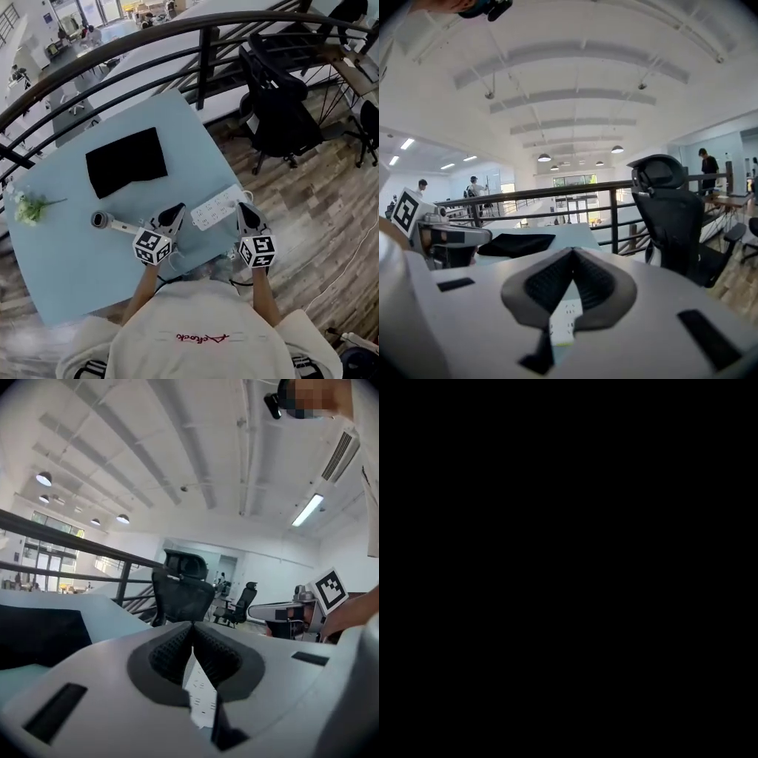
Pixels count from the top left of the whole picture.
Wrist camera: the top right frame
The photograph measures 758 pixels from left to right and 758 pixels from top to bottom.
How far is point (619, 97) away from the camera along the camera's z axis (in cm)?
277.7

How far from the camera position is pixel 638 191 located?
53.2 cm

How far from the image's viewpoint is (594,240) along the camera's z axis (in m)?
0.500

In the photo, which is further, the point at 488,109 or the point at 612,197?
the point at 488,109

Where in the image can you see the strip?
[564,320]

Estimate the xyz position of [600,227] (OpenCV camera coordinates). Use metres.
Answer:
(0.309, 0.369, 1.015)

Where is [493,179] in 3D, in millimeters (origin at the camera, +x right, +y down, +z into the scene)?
(-3630, -494, 4923)

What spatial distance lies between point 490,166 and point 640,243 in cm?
656.6

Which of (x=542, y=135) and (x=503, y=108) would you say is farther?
(x=542, y=135)

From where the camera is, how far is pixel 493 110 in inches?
111.53

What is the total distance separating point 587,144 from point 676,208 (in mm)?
6005

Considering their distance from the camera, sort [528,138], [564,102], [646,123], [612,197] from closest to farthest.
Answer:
[612,197] → [564,102] → [646,123] → [528,138]

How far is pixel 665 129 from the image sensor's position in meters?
2.785

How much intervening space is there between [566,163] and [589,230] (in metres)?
5.873

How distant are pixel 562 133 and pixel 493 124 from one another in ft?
9.508

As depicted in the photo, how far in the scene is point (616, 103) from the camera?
3.115m

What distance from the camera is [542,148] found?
5737mm

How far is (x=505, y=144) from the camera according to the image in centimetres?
456.6
